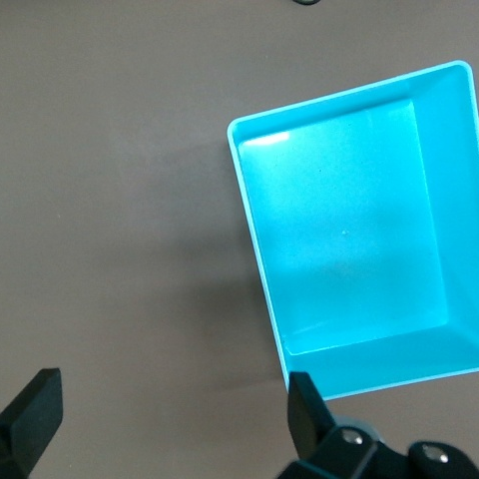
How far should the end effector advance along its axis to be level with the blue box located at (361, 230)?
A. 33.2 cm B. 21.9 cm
A. 33.2 cm
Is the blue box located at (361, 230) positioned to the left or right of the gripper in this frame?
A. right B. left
A. right
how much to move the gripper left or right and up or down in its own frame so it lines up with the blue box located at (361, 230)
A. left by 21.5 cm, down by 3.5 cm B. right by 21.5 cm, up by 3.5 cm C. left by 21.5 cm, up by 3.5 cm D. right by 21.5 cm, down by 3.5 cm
B. right by 21.5 cm, up by 3.5 cm
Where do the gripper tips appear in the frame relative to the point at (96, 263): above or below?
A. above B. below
B. below
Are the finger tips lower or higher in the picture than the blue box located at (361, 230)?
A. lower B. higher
A. lower
